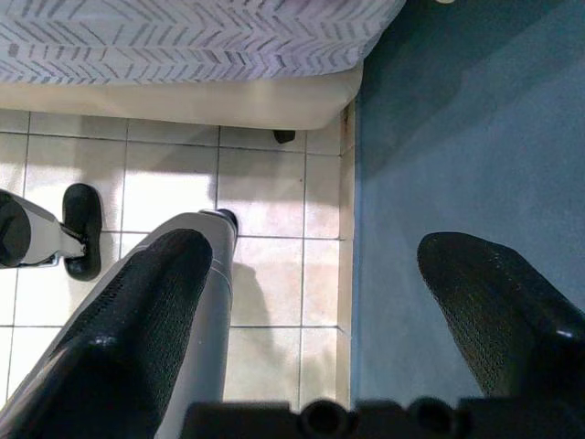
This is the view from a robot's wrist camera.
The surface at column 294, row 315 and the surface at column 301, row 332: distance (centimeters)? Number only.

3.5

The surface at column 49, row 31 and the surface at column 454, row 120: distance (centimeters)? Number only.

44.8

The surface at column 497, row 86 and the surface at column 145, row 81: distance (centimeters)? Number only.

41.5

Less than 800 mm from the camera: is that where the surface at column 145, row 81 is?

yes

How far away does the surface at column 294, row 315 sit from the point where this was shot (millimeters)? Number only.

734

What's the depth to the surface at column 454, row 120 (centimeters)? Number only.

42.5

